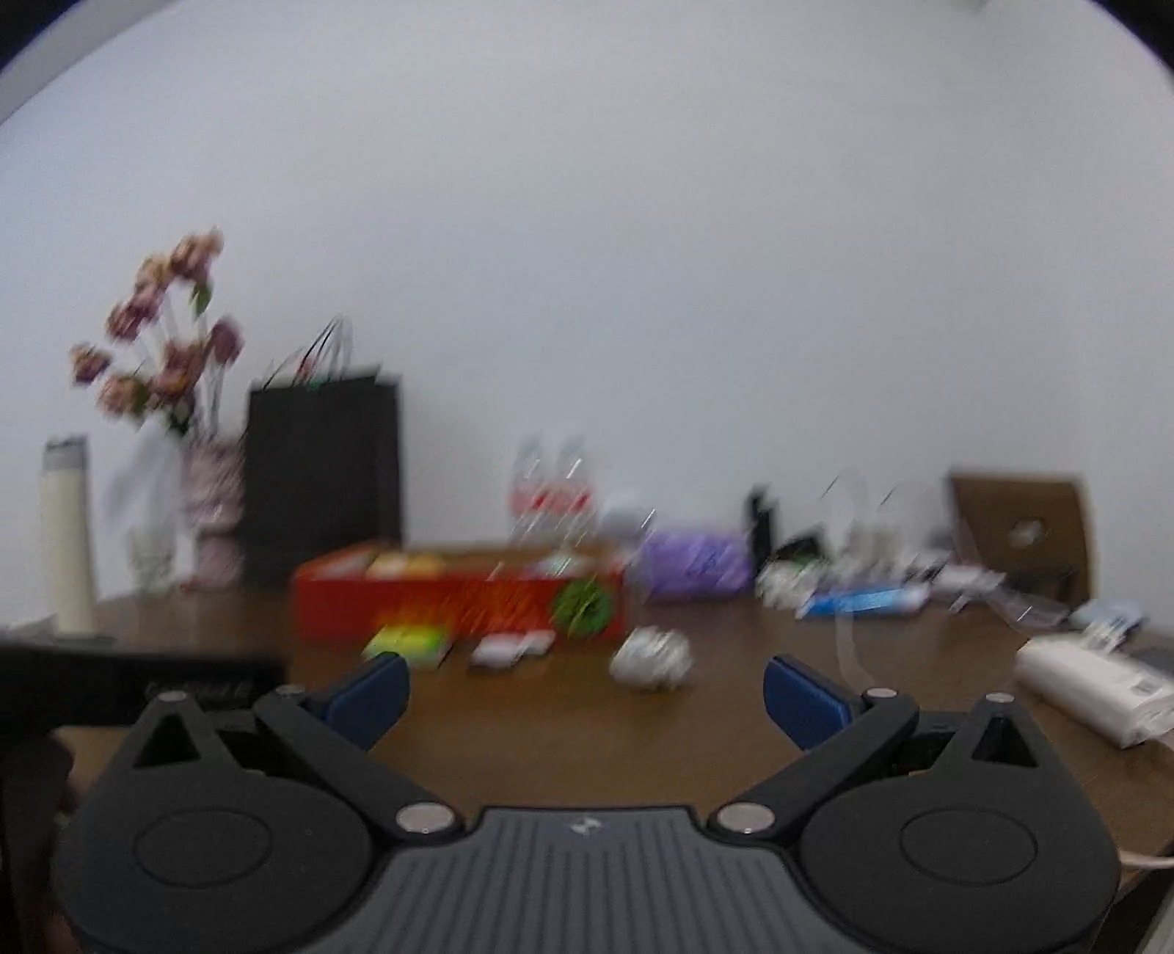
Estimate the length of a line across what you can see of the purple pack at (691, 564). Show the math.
Real size ≈ 14.7 cm
Edge pixels: (638, 564), (751, 564)
Apparent size = 751 - 638 = 113 px
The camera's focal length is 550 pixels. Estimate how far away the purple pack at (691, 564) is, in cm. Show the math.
Distance from the camera = focal length · real size / apparent size = 550 · 14.7 / 113 = 71.5 cm
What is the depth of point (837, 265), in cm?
84.3
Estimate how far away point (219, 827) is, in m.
0.04
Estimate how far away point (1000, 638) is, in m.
0.41
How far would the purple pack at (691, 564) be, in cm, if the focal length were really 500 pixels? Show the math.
Distance from the camera = focal length · real size / apparent size = 500 · 14.7 / 113 = 65.0 cm
